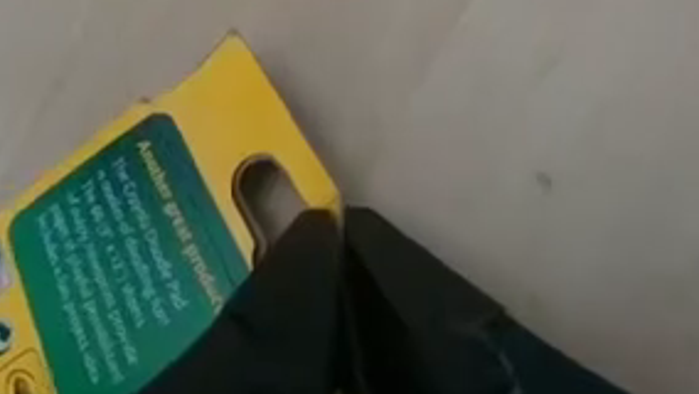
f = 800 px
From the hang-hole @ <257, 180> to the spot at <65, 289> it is 3.4 cm.
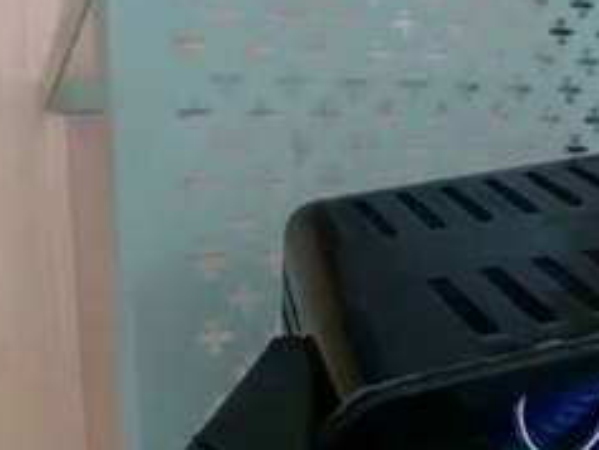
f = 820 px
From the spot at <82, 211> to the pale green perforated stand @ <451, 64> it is 16.7 cm.
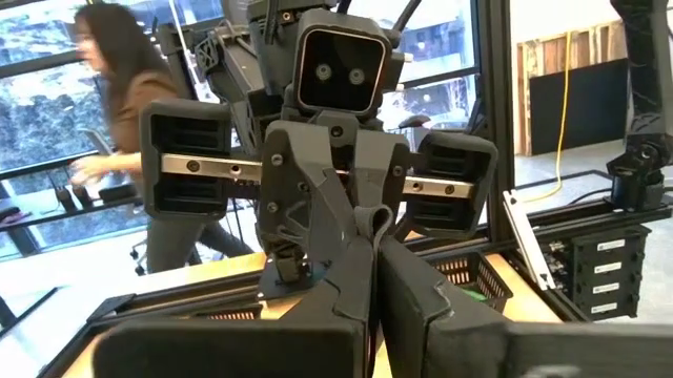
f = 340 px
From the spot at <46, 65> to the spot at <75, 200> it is 190.3 cm.
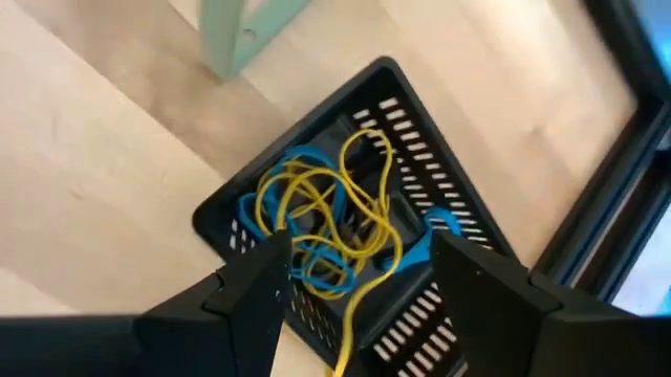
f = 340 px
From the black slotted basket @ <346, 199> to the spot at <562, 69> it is 21.8 cm.
